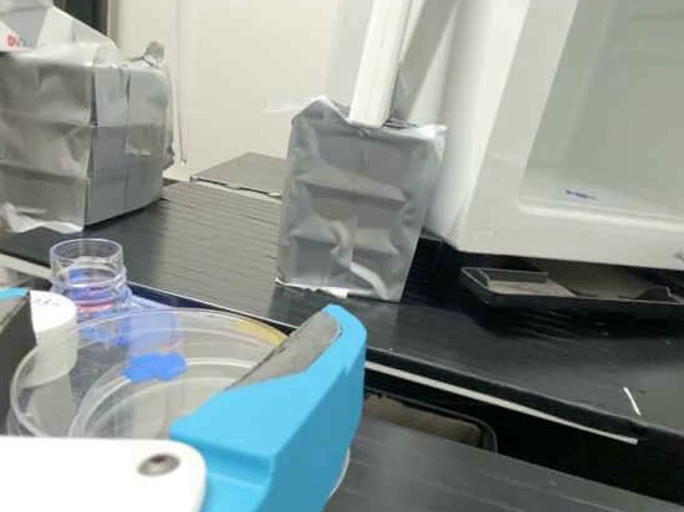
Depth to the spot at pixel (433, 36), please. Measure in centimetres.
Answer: 41 cm
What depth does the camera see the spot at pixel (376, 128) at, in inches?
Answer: 13 in
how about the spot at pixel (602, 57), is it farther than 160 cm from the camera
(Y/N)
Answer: N
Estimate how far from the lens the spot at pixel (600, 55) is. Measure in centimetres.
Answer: 64 cm
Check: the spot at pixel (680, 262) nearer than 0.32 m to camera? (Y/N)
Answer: N
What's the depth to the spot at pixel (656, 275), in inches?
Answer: 18 in
